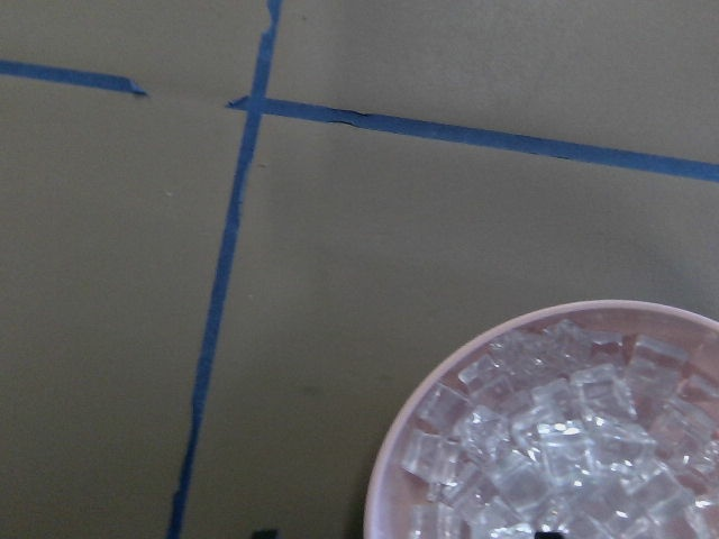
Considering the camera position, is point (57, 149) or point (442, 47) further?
point (57, 149)

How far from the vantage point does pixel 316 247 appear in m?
0.33

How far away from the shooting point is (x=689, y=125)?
0.990 ft

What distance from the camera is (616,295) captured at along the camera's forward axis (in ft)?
1.00

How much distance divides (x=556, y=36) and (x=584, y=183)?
3.53 inches

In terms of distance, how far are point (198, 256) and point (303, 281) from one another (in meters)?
0.07

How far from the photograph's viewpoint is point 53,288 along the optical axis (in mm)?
344

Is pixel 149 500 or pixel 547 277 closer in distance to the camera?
pixel 547 277

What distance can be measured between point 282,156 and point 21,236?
18.5 cm

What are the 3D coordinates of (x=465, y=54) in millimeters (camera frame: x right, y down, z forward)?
(63, -129, 315)

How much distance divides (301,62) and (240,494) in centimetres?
27.6

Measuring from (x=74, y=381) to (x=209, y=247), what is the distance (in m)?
0.13

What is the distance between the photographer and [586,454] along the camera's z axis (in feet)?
0.82

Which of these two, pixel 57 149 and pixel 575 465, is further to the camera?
pixel 57 149

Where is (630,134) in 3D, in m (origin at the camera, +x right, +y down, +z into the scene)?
(0.159, -0.079, 0.305)

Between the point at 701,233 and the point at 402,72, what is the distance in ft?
0.66

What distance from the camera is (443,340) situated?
12.50 inches

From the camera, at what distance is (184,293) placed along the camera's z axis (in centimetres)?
33.5

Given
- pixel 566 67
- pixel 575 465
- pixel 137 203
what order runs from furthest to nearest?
pixel 137 203 > pixel 566 67 > pixel 575 465

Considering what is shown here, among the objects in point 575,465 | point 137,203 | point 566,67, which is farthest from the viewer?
point 137,203

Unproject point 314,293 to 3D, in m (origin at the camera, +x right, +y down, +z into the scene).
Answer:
(-0.029, 0.016, 0.326)

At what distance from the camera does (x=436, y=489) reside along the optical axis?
279 mm

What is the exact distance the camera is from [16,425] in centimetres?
34.7
